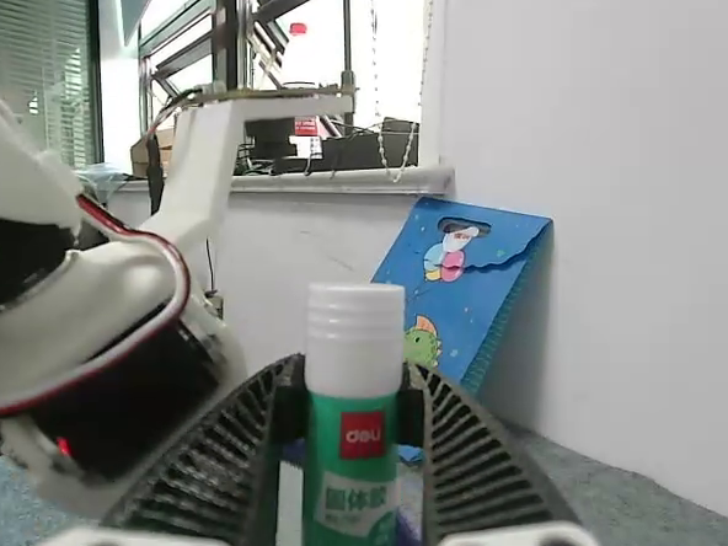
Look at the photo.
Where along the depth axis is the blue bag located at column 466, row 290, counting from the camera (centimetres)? Roughly 54.7 centimetres.
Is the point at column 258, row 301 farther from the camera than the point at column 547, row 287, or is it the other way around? I think the point at column 258, row 301.
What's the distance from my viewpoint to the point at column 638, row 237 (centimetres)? That's 46.7 centimetres.
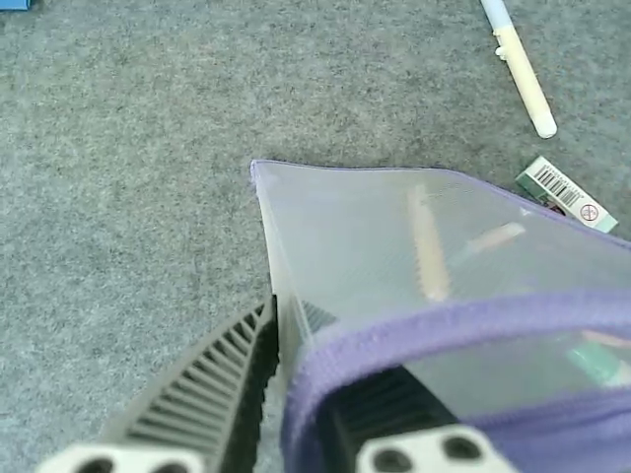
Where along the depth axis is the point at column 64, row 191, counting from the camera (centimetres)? Roughly 30.0 centimetres.
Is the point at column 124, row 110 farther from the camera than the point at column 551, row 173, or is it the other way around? I think the point at column 124, row 110.
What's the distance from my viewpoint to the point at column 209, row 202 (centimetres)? That's 29.3 centimetres.
